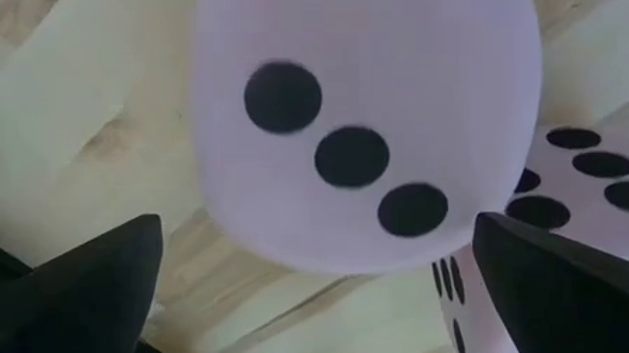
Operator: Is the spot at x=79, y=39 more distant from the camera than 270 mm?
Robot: No.
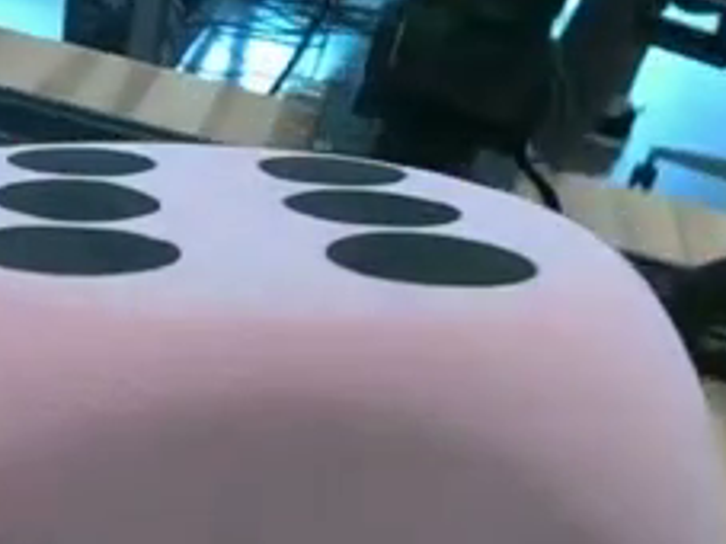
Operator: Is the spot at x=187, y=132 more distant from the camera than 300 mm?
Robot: Yes.
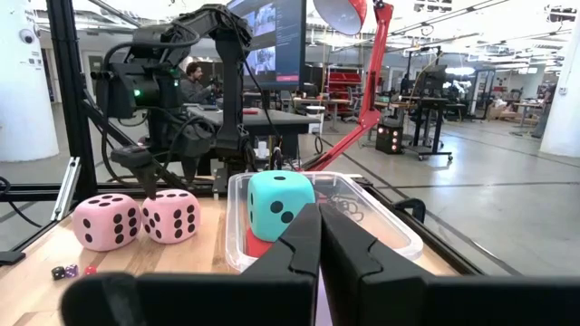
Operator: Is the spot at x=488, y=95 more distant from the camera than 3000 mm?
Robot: Yes.
